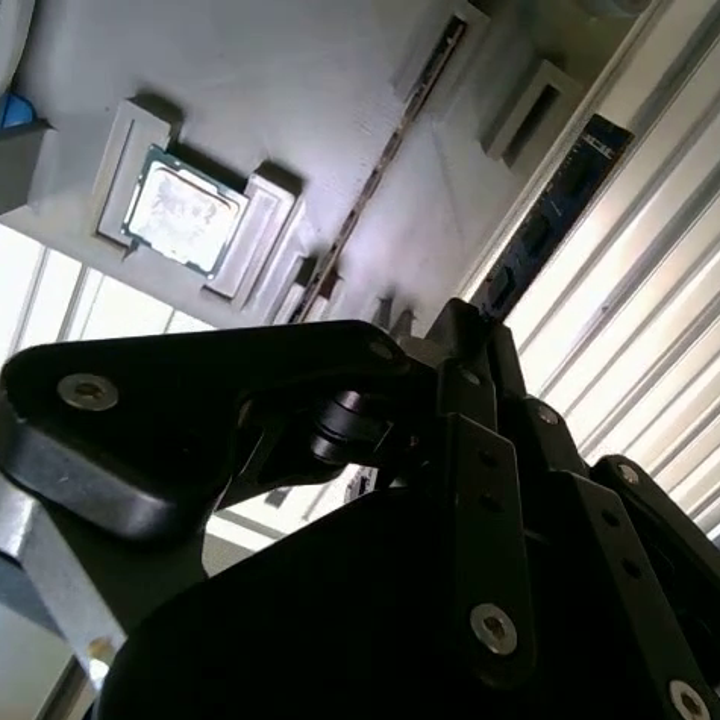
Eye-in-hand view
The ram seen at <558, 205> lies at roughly 14.0 centimeters from the camera.
